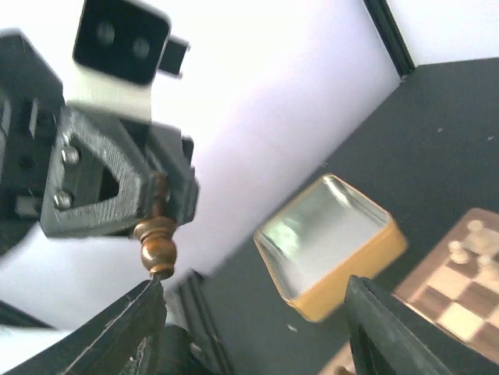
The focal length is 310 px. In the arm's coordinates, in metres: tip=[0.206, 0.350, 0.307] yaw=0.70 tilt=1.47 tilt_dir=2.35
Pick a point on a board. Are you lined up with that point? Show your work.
Board: at (451, 288)
Spot straight below the gripper: below the picture
Offset right in the picture ≈ 0.057 m
Offset up in the picture ≈ 0.150 m
Picture right, in the arm's axes = (cos(yaw), sin(yaw)) = (cos(0.70), sin(0.70)) = (0.765, 0.644)
Picture up, in the arm's axes = (-sin(yaw), cos(yaw)) = (-0.644, 0.765)
Move = offset right × picture right + offset up × picture up = 0.057 × (0.765, 0.644) + 0.150 × (-0.644, 0.765) = (-0.053, 0.151) m
Target = tip + move = (0.206, 0.350) + (-0.053, 0.151) = (0.153, 0.501) m
Length of the move = √((-0.053)² + 0.151²) = 0.160 m
Lined up (within 0.02 m)? 0.160 ≥ 0.02, so no
